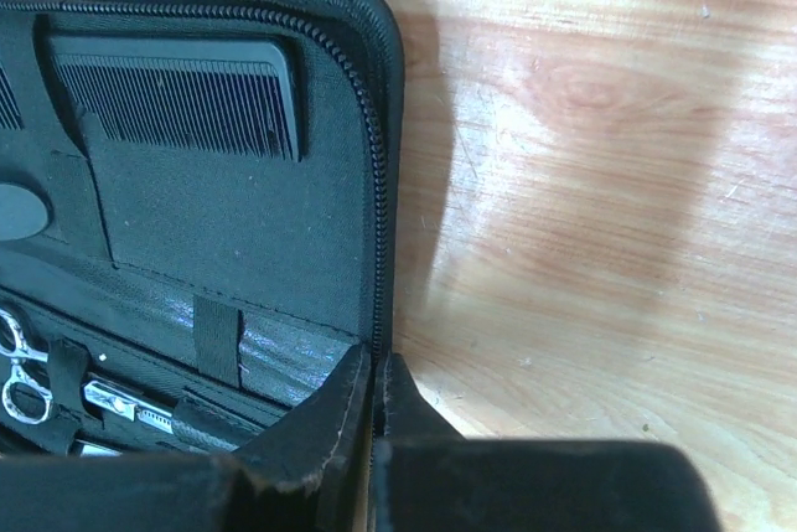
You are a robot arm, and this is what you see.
Question: I'd like to know the width of the black comb @ column 189, row 93.
Answer: 2.8 cm

Question: Compute the depth of the black comb @ column 189, row 93 in camera coordinates.
Answer: 13.2 cm

